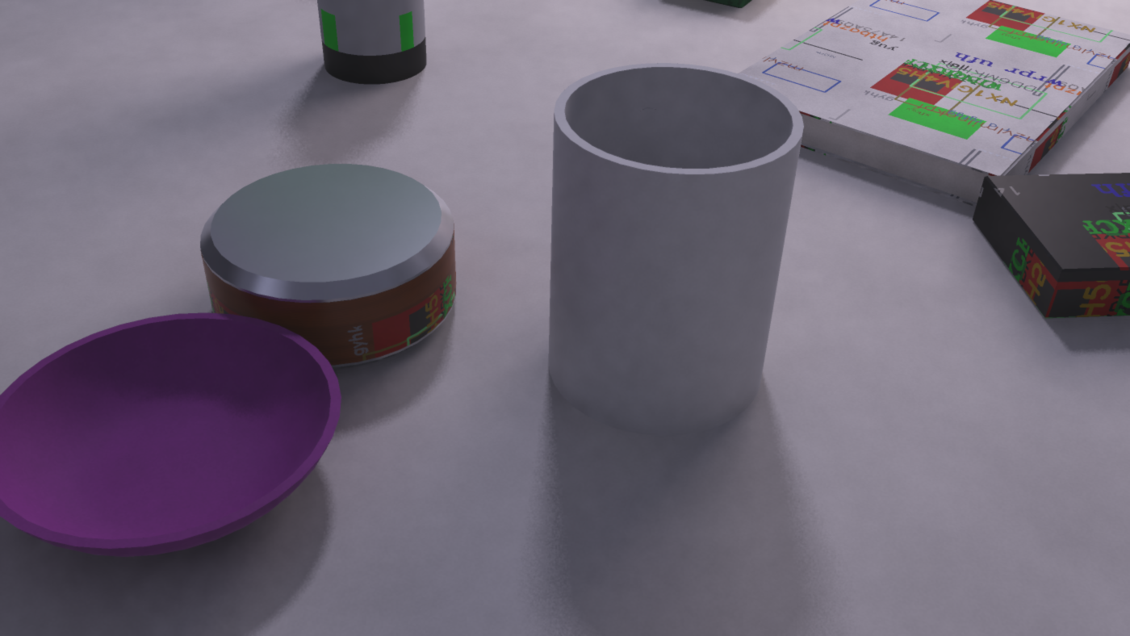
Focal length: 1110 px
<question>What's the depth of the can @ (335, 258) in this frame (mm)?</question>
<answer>Around 358 millimetres.</answer>
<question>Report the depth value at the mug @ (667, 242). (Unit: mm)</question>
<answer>Around 304 millimetres.</answer>
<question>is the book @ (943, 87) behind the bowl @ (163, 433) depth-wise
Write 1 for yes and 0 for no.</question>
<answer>1</answer>
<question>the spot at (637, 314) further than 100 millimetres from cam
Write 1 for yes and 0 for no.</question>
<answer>1</answer>
